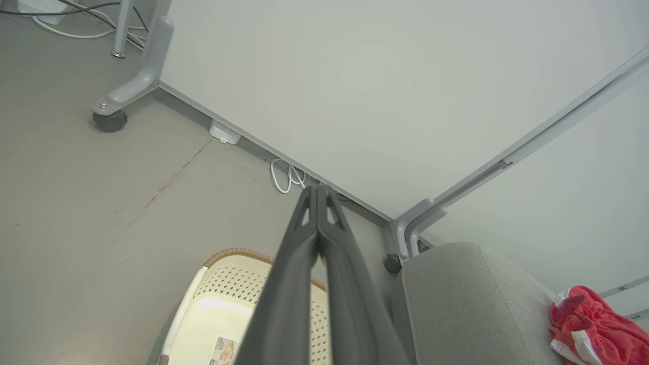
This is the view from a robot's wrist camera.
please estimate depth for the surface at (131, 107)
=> Looks like 66.3 centimeters.
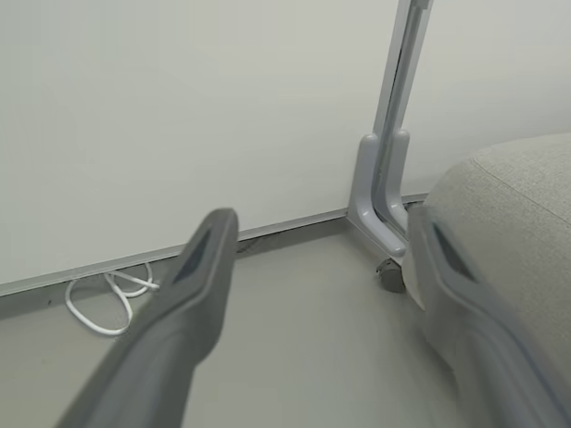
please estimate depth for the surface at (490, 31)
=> Looks like 81.9 centimeters.
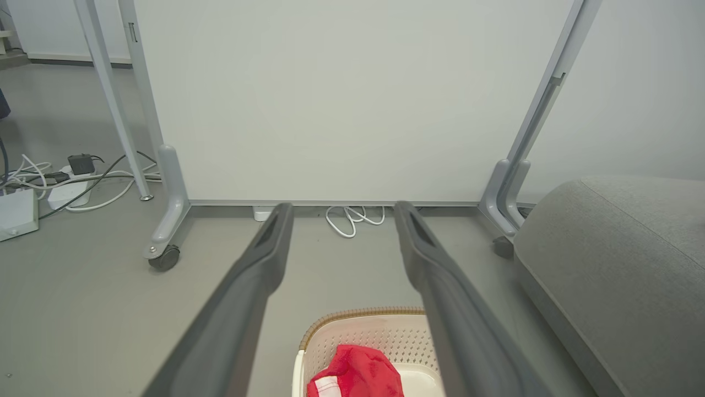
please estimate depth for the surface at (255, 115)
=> Looks like 65.8 centimeters.
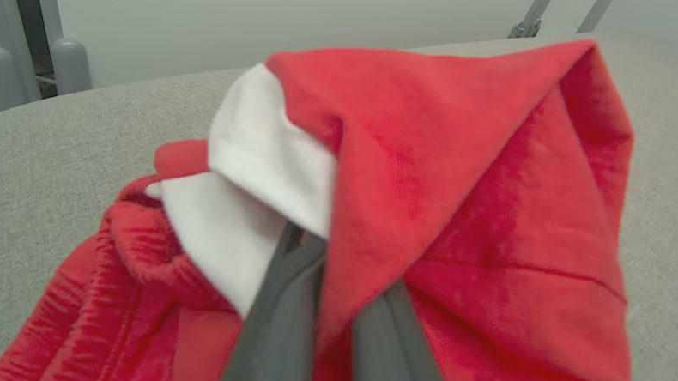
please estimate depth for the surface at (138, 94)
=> Looks like 30.7 centimeters.
